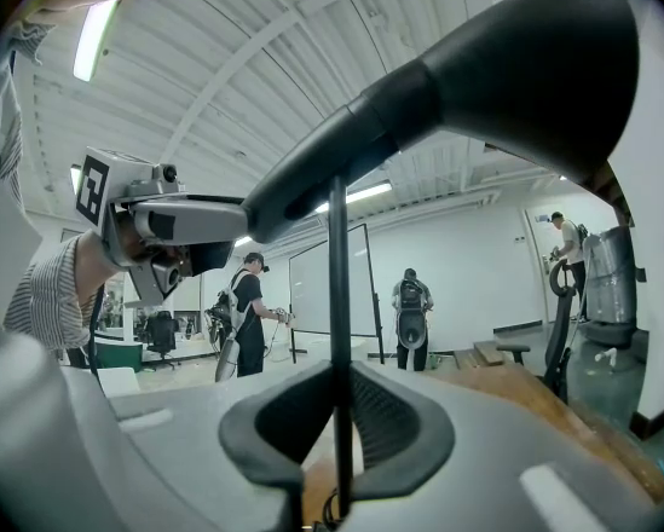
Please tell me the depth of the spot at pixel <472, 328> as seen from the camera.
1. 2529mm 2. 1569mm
1
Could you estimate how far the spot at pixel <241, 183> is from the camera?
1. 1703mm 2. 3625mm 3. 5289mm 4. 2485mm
4
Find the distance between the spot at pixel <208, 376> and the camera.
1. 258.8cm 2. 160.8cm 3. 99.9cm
1
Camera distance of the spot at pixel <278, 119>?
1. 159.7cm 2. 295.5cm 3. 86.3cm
1
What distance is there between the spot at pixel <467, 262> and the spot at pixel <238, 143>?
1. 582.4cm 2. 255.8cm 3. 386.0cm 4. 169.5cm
3
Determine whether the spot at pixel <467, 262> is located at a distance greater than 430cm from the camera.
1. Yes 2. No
2
